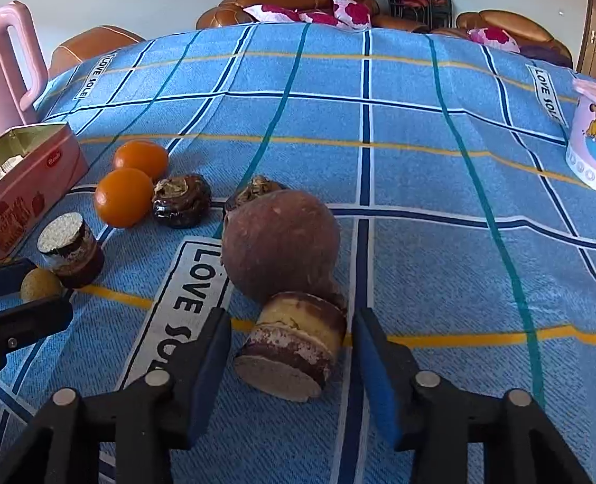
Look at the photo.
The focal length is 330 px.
the spot at pixel 278,388 camera distance: 10.5 cm
direct distance the short brown-and-cream cut cylinder located at 291,352–the spot at pixel 143,450: 5.4 cm
greater camera distance (the spot at pixel 368,128, the short brown-and-cream cut cylinder located at 291,352): the spot at pixel 368,128
the spot at pixel 143,450 z distance from camera: 5.1 cm
range to the spot at pixel 437,235: 16.4 cm
the spot at pixel 266,2 distance to camera: 206.0 cm
est. distance the spot at pixel 266,2 to the spot at pixel 368,128: 257.3 cm
